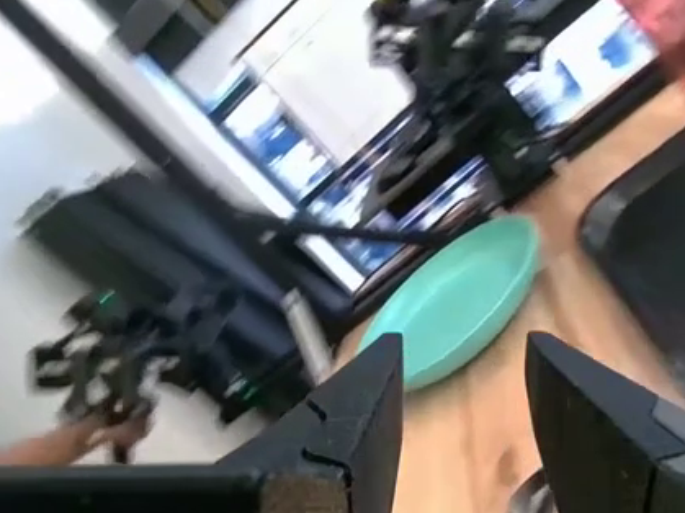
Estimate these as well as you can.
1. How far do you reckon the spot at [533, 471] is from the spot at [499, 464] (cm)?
roughly 3.4 cm
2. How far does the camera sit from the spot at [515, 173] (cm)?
roughly 70.4 cm
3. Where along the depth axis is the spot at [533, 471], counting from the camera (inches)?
roughly 12.9 in
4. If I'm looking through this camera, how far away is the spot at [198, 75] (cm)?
roughly 361.9 cm
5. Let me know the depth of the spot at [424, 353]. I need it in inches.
roughly 22.6 in
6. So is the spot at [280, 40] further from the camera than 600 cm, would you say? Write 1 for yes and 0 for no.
0
